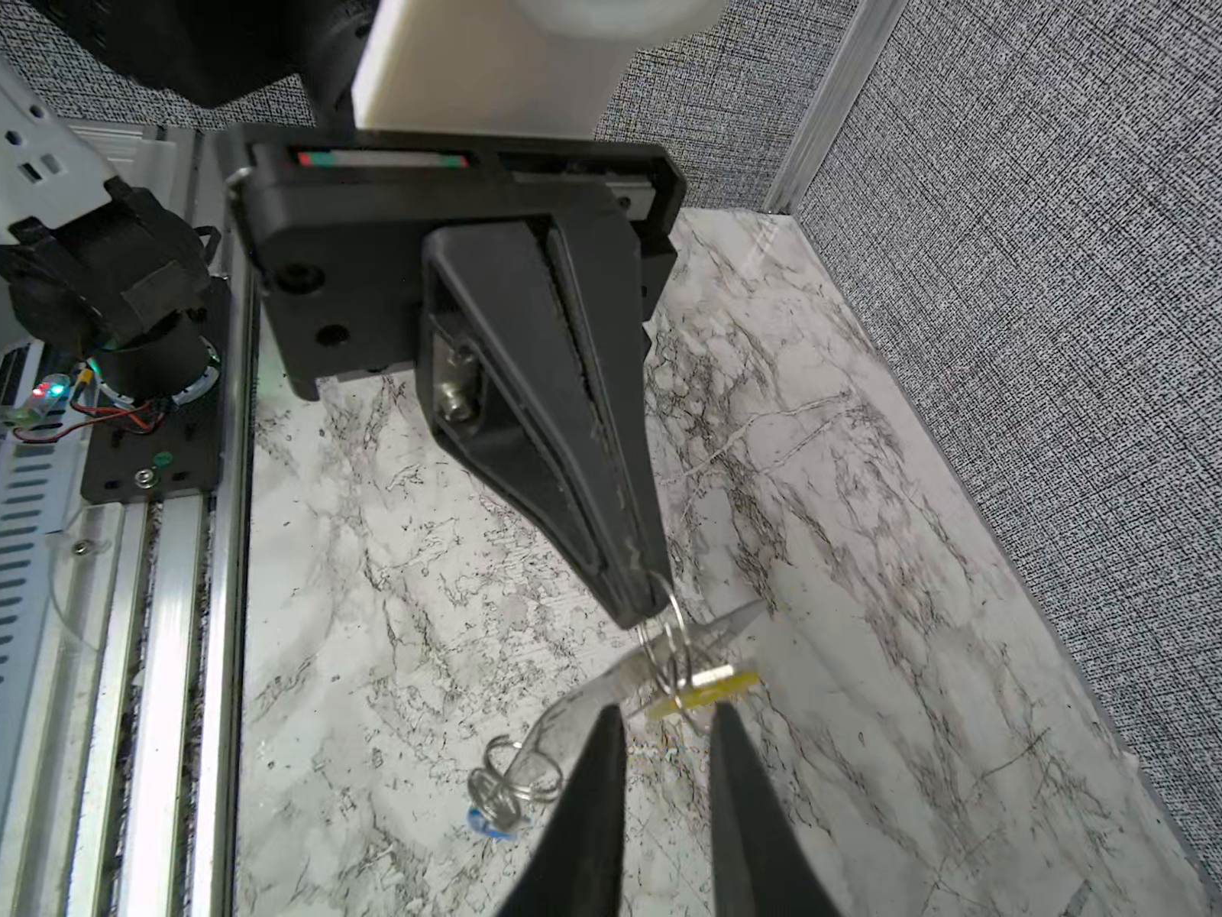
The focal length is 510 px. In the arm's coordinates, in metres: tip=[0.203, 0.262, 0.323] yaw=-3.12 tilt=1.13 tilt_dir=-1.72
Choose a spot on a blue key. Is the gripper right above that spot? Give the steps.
Blue key: at (493, 824)
Going straight down, the gripper lands at: (509, 814)
Gap right in the picture: about -0.009 m
Gap up in the picture: about -0.005 m
Picture right, in the arm's axes = (cos(yaw), sin(yaw)) = (cos(-3.12), sin(-3.12)) = (-1.000, -0.022)
Picture up, in the arm's axes = (-sin(yaw), cos(yaw)) = (0.022, -1.000)
Move = gap right * picture right + gap up * picture up = -0.009 * (-1.000, -0.022) + (-0.005) * (0.022, -1.000) = (0.009, 0.005) m
New position = tip + move = (0.203, 0.262) + (0.009, 0.005) = (0.212, 0.267) m
Length of the move = sqrt(0.009^2 + 0.005^2) = 0.010 m
Lined up (within 0.02 m)? 0.010 < 0.02, so yes
